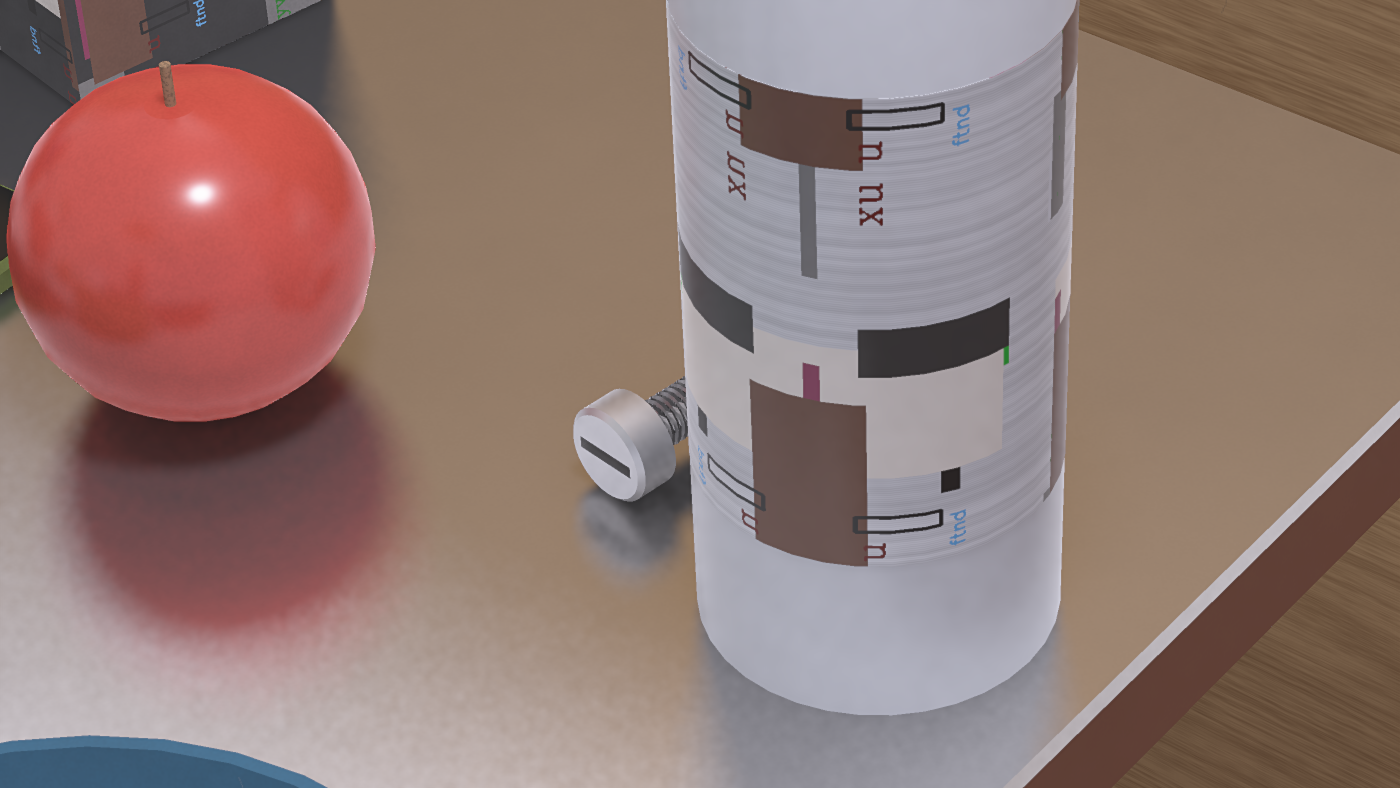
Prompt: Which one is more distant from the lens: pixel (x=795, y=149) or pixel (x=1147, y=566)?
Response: pixel (x=1147, y=566)

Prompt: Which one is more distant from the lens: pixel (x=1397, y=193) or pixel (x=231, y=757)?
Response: pixel (x=1397, y=193)

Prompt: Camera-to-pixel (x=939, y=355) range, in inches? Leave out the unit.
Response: 27.3

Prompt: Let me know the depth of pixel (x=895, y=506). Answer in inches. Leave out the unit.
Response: 28.1

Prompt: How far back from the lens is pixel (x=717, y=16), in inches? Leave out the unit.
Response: 25.9

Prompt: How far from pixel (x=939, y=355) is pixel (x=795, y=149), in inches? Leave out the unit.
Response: 2.1

